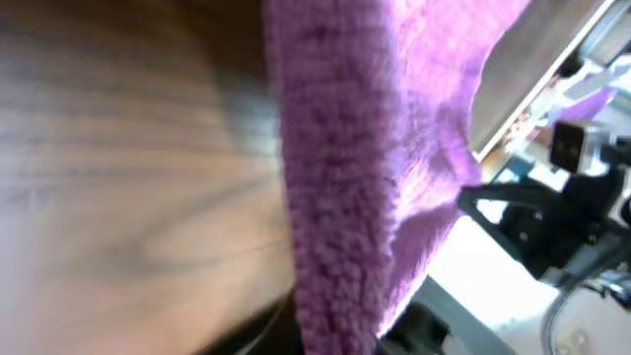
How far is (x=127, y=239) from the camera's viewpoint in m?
0.117

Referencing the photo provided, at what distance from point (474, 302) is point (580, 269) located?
10.632ft

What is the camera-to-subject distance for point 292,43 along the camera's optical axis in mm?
92

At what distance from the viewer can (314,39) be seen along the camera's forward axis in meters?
0.091

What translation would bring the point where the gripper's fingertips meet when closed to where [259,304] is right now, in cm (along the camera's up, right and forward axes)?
(-9.1, -5.7, 22.0)

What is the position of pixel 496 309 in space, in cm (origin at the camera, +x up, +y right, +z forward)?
(-120.6, 164.0, 292.0)

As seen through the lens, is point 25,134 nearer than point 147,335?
Yes

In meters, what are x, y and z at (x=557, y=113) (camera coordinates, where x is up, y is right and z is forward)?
(0.278, 1.038, 1.374)

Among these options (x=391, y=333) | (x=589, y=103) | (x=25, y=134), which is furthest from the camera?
(x=589, y=103)

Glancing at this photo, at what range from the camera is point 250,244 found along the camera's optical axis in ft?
0.670

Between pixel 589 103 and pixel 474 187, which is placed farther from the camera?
pixel 589 103

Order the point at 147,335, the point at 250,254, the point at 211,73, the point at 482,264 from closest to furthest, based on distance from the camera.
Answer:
1. the point at 211,73
2. the point at 147,335
3. the point at 250,254
4. the point at 482,264

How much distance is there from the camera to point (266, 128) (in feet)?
0.445

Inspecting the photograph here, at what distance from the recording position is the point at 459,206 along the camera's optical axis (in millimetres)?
278

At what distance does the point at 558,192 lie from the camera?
0.259 metres

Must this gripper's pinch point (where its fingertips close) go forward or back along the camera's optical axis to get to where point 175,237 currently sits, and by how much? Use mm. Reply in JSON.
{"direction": "forward", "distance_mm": 44}

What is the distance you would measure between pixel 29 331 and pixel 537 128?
5.971ft

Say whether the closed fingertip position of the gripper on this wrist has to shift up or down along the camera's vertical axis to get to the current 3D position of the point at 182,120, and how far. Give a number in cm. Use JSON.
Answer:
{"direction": "up", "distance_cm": 5.2}

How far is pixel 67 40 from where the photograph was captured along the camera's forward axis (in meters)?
0.065

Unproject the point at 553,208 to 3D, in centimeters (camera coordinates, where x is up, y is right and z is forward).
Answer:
(-2.5, 19.1, 25.8)

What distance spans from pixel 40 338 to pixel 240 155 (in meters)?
0.101

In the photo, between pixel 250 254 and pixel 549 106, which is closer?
pixel 250 254

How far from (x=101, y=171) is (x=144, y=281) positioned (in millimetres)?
74

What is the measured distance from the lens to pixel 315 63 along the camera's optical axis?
92 mm

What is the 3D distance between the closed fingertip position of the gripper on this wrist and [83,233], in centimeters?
7.5

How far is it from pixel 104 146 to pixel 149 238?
52 mm
